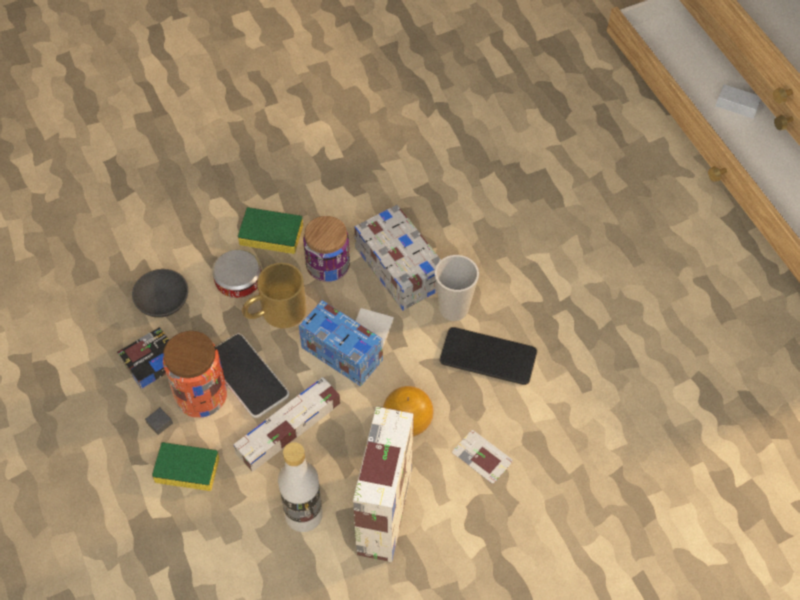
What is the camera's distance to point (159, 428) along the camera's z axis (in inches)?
76.97

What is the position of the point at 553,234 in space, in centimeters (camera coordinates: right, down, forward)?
(28.0, -12.0, 218.8)

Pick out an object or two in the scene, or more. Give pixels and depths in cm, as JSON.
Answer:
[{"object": "jar", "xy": [326, 248], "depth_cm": 204.5}, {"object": "cup", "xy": [455, 278], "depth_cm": 207.1}]

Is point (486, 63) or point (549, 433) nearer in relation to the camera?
point (549, 433)

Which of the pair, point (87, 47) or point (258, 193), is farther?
point (87, 47)

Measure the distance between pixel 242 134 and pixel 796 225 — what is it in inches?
40.78

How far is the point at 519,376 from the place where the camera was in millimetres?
2021

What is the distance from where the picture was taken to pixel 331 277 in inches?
83.20

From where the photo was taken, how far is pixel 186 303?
2104mm

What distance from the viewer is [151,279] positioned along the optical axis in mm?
2109

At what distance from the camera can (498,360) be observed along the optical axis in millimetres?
2038

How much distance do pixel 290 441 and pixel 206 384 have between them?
0.171 metres

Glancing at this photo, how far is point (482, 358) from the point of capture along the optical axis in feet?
6.691

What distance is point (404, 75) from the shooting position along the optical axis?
7.853ft

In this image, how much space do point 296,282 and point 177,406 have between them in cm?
29.5

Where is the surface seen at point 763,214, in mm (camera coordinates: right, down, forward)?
(620, -146, 2042)

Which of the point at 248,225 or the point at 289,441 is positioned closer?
the point at 289,441

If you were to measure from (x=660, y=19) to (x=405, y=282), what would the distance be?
77.6cm
